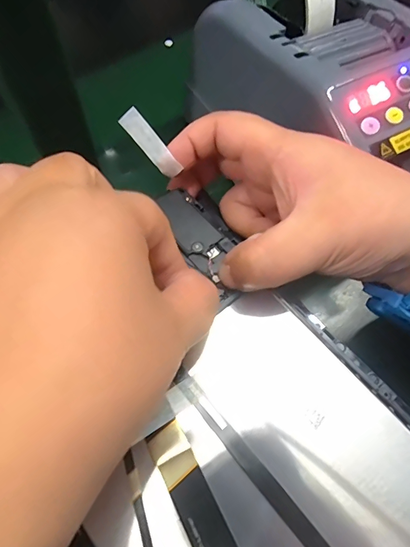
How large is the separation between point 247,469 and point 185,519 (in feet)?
0.087

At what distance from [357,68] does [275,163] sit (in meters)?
0.118

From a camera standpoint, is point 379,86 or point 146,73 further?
point 146,73

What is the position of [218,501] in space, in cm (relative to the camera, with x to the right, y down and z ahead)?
(0.5, 7.9, 13.1)

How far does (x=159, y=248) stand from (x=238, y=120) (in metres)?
0.073

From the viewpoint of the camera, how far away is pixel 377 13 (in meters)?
0.241

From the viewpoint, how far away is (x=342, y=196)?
14.5cm

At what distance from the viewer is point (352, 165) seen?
0.155 meters

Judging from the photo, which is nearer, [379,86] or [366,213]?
[366,213]

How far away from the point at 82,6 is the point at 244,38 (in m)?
0.772

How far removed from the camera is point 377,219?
5.61 inches

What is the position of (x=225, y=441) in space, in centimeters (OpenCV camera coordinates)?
(0.8, 6.2, 14.0)

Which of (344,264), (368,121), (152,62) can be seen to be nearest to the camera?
(344,264)

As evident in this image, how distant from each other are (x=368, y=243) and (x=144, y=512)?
0.412 feet

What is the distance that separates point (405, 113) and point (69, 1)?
0.873 metres

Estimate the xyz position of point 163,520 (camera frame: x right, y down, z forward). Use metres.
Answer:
(-0.014, 0.083, 0.127)

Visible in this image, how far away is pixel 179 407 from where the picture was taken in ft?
0.477

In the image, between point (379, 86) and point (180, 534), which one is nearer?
point (180, 534)

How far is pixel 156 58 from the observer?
0.454 m

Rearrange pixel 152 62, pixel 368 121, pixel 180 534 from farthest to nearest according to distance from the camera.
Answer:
pixel 152 62 > pixel 368 121 > pixel 180 534

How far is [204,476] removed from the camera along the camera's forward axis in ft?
0.440

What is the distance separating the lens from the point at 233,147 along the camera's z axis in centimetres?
17.1

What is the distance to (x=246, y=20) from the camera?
23.6 cm
